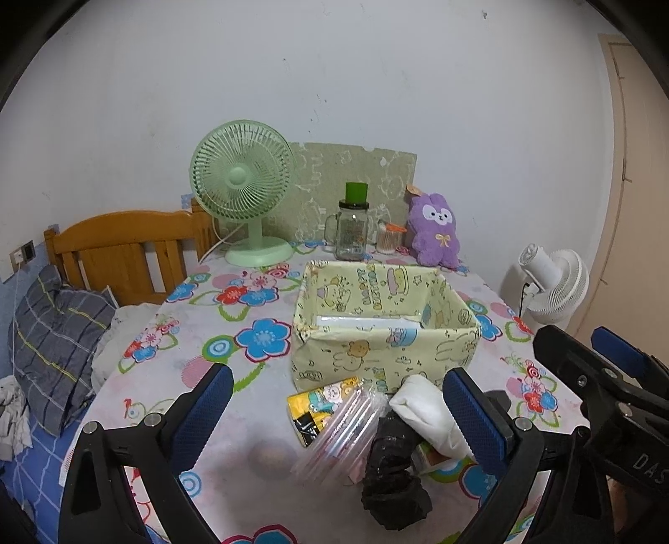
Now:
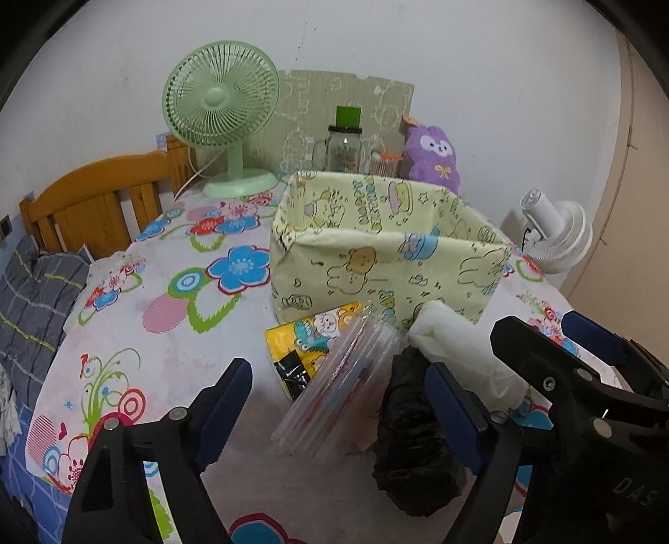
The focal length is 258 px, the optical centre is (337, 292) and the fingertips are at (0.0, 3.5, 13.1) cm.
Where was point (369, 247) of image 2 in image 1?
[363, 340]
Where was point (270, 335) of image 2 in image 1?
[290, 400]
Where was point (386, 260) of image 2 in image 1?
[377, 348]
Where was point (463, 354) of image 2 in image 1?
[428, 418]
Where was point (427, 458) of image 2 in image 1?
[399, 488]
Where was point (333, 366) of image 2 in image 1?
[335, 424]
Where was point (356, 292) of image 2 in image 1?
[355, 369]
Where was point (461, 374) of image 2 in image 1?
[426, 432]
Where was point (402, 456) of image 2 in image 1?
[381, 486]
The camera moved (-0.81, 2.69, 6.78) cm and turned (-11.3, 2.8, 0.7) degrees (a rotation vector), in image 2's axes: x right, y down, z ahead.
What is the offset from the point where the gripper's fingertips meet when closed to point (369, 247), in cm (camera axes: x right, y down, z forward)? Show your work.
Match in image 1: (363, 340)
Lens distortion: small
Corrected for the turn = (363, 340) rotated by (11.3, -2.8, -0.7) degrees = (350, 288)
Disparity in y = 288 − 247 = 41 px
Pixels from centre = 288 − 292 = -4 px
Depth = (focal length × move down − pixels from centre × move ahead) / disparity = (258 × 2.69 − (-4) × 6.78) / 41 = (694.02 − (-27.12)) / 41 = 721.14 / 41 = 17.6 cm
Right of the camera = (x − centre x) × depth / focal length = (369 − 337) × 17.6 / 258 = 2.2 cm
Down from the camera = (y − centre y) × depth / focal length = (247 − 292) × 17.6 / 258 = -3.1 cm
From the fingertips = (right, down, depth) − fingertips = (2.2, -3.1, 17.6) − (0.0, 3.5, 13.1) = (2.2, -6.6, 4.5) cm
If I closed now, would that point be between the fingertips? no
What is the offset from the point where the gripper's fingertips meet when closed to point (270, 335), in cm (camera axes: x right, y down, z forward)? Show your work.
Match in image 1: (290, 400)
Lens distortion: too large to triangulate
Estimated depth ≈ 17.1 cm
Right of the camera ≈ -4.6 cm
Down from the camera ≈ 2.9 cm
From the fingertips = (right, down, depth) − fingertips = (-4.6, 2.9, 17.1) − (0.0, 3.5, 13.1) = (-4.6, -0.6, 4.0) cm
If I closed now, would that point be between the fingertips? no
